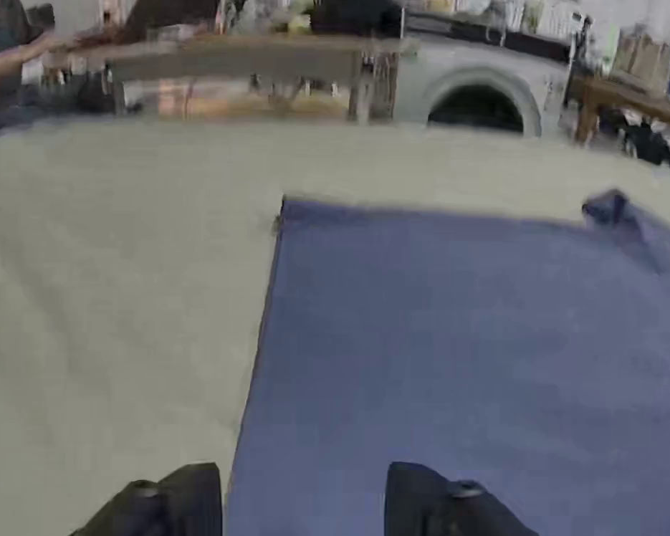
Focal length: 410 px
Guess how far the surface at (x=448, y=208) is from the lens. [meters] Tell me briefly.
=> The surface at (x=448, y=208) has a depth from the camera of 0.506 meters.
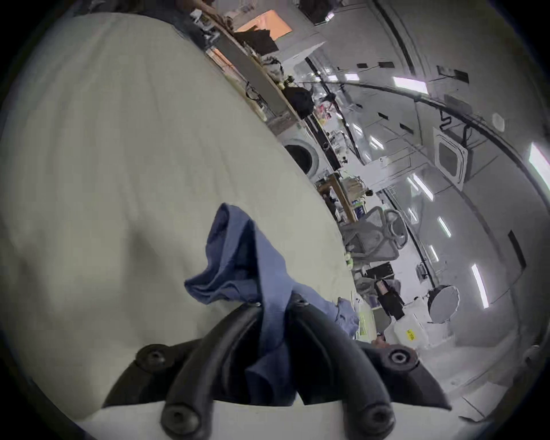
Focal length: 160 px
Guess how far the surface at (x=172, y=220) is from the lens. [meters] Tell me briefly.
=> The surface at (x=172, y=220) has a depth from the camera of 0.159 meters.
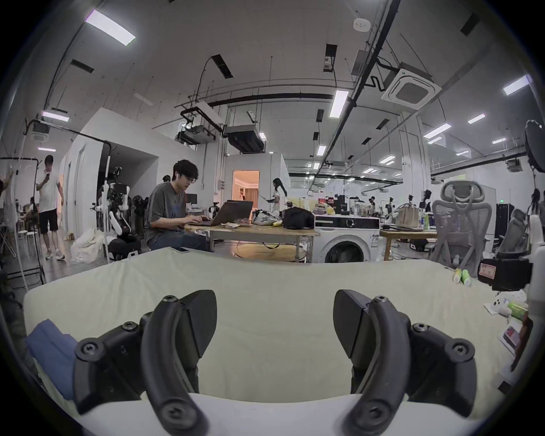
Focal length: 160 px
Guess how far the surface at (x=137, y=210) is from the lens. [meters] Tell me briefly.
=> The surface at (x=137, y=210) has a depth from the camera of 3.396 meters.
